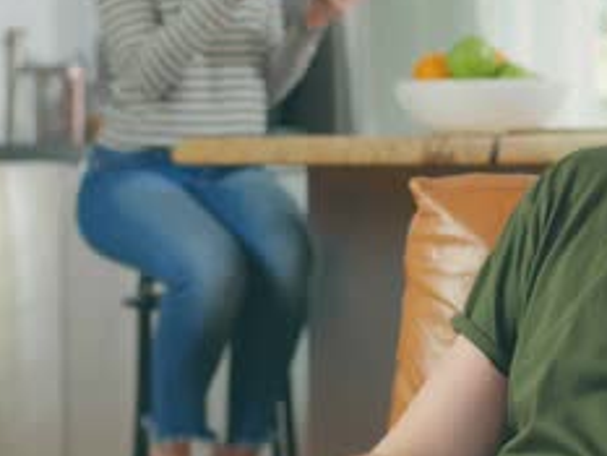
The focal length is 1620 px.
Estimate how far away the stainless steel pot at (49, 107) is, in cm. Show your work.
Opposite edges: (49, 64), (49, 150)
Real span ≈ 23.0 cm
Span in pixels = 150 - 64 = 86 px
Depth = focal length · real span / span in pixels = 1620 · 23.0 / 86 = 433.3 cm
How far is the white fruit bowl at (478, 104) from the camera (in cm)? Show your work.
Opposite edges: (400, 106), (560, 102)
Real span ≈ 22.8 cm
Span in pixels = √((560 - 400)² + (106 - 102)²) = 160 px
Depth = focal length · real span / span in pixels = 1620 · 22.8 / 160 = 230.8 cm
